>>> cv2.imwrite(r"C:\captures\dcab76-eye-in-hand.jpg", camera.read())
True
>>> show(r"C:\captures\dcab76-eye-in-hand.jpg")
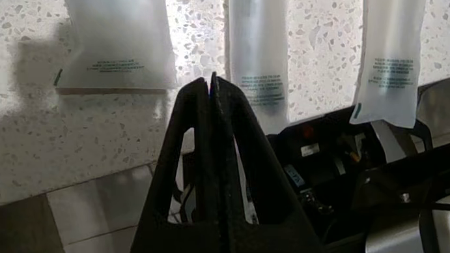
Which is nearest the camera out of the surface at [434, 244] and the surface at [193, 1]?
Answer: The surface at [193, 1] is closer to the camera.
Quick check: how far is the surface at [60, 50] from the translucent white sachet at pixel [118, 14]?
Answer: About 0.042 m apart.
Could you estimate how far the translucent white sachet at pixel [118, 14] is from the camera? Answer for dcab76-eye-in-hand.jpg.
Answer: Somewhere near 0.217 m.
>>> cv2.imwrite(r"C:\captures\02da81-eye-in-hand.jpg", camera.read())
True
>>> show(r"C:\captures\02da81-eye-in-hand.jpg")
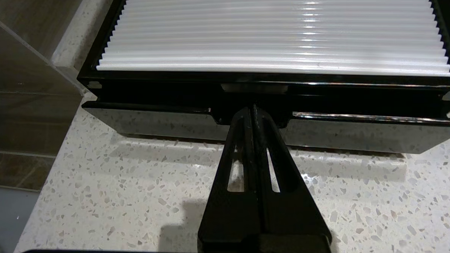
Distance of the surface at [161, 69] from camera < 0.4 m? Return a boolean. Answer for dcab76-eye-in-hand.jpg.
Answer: True
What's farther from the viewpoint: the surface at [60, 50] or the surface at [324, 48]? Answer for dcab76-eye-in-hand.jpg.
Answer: It would be the surface at [324, 48].
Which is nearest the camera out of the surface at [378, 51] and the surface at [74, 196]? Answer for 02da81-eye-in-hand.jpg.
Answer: The surface at [378, 51].
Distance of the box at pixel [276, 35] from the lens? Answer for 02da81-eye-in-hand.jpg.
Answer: About 0.144 m from the camera.
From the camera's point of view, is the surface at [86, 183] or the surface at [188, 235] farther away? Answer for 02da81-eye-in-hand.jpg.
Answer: the surface at [86, 183]
